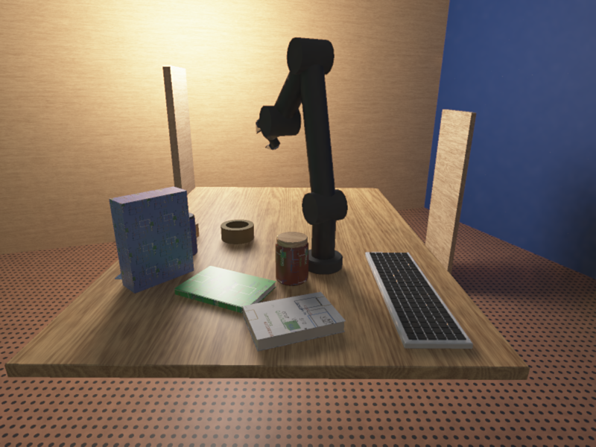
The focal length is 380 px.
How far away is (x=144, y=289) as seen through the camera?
0.926 metres

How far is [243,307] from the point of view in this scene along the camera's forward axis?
2.645 ft

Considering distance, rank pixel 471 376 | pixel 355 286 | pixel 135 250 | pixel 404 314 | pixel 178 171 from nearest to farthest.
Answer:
pixel 471 376 → pixel 404 314 → pixel 135 250 → pixel 355 286 → pixel 178 171

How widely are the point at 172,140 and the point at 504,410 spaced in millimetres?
2526

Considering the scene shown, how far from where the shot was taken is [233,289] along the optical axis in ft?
2.949

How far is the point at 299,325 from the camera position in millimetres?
743

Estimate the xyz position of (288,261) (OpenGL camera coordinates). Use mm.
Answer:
(-23, -92, -923)

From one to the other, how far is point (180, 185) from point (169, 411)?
1.556 metres

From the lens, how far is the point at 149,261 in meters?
0.918

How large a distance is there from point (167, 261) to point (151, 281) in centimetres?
6.2

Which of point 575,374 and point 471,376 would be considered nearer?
point 471,376

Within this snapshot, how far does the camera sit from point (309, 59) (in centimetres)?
91.7

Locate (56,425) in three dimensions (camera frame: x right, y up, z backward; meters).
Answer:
(-1.070, -0.895, -1.670)

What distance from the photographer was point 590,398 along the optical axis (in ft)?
6.042

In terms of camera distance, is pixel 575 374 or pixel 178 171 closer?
pixel 575 374

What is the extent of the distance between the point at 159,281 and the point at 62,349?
0.277 metres

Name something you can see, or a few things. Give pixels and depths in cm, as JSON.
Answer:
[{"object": "book", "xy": [291, 320], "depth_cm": 76.0}, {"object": "keyboard", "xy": [415, 304], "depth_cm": 84.1}, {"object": "jar", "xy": [292, 258], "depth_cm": 92.0}, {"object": "box", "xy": [152, 237], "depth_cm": 90.9}]

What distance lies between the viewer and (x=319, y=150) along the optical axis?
0.955 m
